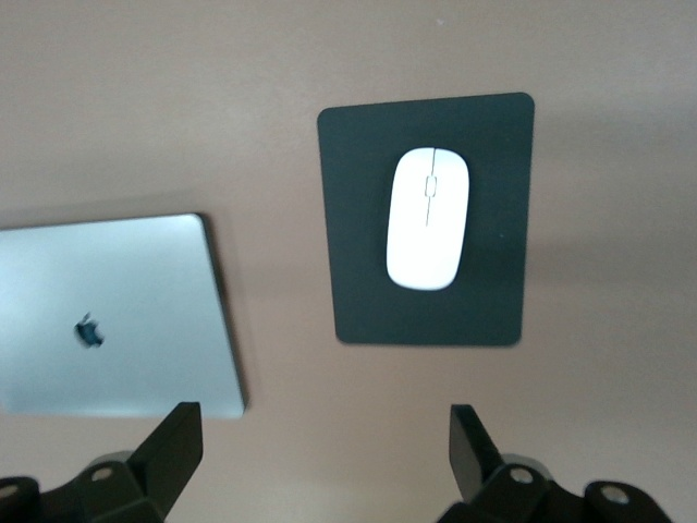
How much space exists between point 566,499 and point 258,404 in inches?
14.73

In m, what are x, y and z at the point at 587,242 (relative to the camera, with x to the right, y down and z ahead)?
(0.188, -0.019, 0.334)

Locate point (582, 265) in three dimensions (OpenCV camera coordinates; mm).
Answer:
(187, -1, 340)

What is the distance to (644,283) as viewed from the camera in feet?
1.11

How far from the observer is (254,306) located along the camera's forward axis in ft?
1.31

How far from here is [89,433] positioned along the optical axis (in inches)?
19.19

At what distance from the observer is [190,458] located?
0.465ft

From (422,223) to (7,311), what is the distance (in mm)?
439

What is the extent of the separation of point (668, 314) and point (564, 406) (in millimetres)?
117

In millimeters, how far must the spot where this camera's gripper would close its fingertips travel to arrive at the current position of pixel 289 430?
302

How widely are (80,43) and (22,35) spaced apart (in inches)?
2.04

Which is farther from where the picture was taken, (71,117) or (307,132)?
(71,117)

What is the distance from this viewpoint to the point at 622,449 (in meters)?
0.39

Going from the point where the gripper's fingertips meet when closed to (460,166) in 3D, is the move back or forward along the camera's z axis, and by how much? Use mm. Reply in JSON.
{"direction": "forward", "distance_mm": 145}

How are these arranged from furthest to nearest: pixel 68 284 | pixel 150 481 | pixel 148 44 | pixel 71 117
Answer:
pixel 68 284, pixel 71 117, pixel 148 44, pixel 150 481

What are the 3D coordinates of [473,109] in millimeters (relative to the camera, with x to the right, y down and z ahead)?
(91, -118, 315)

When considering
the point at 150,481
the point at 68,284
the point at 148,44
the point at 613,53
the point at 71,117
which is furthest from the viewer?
the point at 68,284

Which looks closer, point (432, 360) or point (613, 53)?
point (613, 53)

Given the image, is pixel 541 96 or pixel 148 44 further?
pixel 148 44

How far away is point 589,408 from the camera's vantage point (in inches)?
14.92

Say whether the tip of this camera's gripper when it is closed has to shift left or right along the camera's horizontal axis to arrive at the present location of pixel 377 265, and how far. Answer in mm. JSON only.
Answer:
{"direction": "right", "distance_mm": 32}

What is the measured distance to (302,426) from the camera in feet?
1.43

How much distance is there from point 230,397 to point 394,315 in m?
0.19

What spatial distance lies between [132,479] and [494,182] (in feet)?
1.00

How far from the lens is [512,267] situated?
1.145 ft

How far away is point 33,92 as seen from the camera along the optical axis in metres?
0.37

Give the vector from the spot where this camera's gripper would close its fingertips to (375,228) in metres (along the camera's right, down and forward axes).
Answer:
(0.030, -0.094, 0.193)
